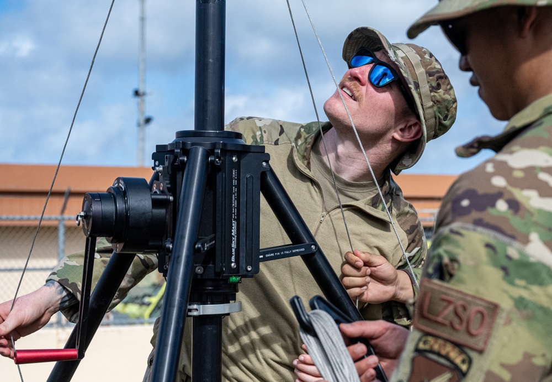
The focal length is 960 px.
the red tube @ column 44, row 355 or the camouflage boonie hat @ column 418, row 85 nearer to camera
The red tube.
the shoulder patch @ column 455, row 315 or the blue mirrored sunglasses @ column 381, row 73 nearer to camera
The shoulder patch.
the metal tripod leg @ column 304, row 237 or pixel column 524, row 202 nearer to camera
Pixel column 524, row 202.
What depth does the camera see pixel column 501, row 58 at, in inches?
45.6 inches.
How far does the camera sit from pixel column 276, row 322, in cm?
177.9 centimeters.
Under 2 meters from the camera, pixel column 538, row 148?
Yes.
